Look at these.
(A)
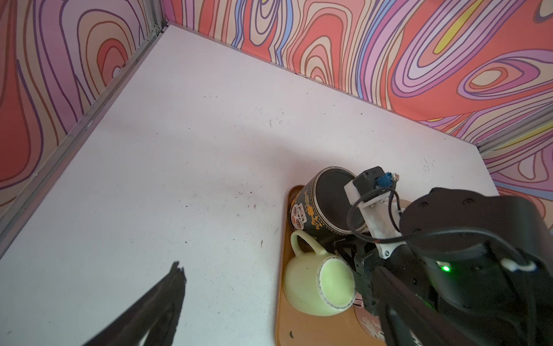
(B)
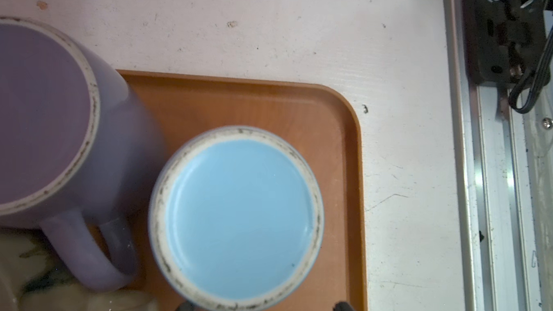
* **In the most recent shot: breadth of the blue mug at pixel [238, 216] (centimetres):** 5.7
